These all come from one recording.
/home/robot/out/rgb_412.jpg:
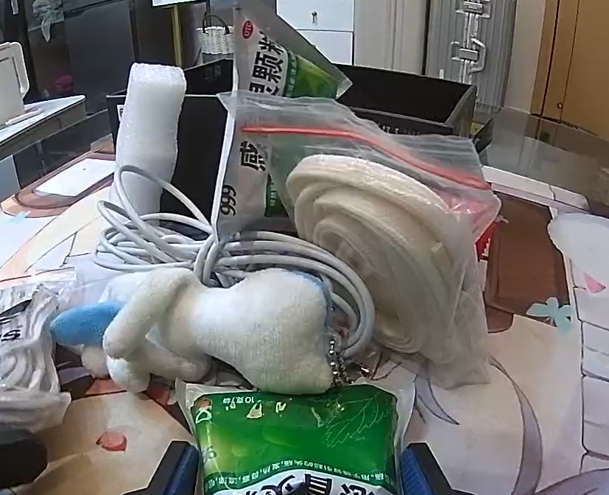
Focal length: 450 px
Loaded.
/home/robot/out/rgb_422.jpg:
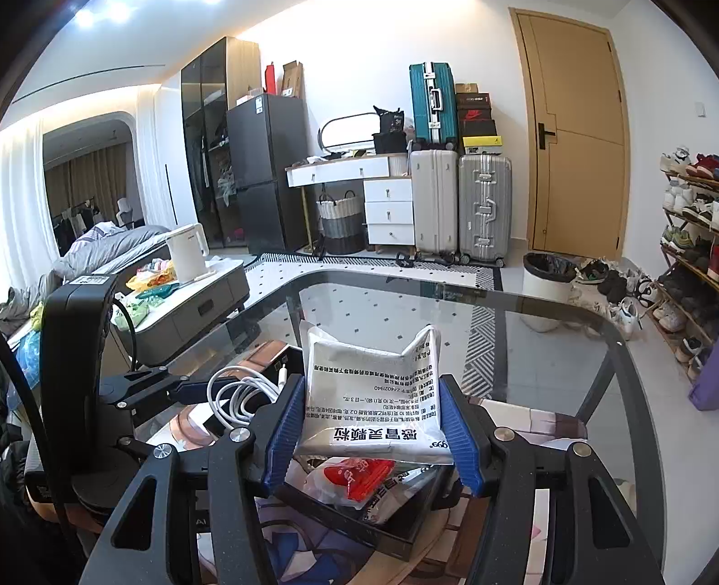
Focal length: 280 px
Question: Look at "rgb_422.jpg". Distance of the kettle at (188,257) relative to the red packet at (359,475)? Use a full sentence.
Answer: distance from the red packet at (359,475) to the kettle at (188,257) is roughly 114.7 cm

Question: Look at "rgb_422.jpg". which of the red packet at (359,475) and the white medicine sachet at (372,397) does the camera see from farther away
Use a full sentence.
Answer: From the camera's viewpoint, the farther of the red packet at (359,475) and the white medicine sachet at (372,397) is the red packet.

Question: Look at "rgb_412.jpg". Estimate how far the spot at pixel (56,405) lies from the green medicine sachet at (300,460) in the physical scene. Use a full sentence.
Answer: Between the green medicine sachet at (300,460) and the spot at pixel (56,405), the distance is 7.5 cm.

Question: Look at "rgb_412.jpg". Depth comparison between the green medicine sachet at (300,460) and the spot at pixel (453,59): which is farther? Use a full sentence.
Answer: When the green medicine sachet at (300,460) and the spot at pixel (453,59) are compared by camera distance, the farther is the spot at pixel (453,59).

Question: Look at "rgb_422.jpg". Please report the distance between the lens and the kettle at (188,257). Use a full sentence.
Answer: Along the camera's viewing axis, the kettle at (188,257) is 99.9 cm out.

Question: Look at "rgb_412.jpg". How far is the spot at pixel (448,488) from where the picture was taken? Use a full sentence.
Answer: The camera sees the spot at pixel (448,488) at a depth of 8.5 cm.

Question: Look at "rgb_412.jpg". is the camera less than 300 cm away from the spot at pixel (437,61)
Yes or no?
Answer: Yes

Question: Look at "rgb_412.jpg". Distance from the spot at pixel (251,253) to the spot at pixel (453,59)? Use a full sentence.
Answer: distance from the spot at pixel (453,59) to the spot at pixel (251,253) is roughly 183.9 cm

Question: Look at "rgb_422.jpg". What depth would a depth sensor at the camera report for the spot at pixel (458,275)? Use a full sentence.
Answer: In camera coordinates, the spot at pixel (458,275) has a depth of 162.7 cm.

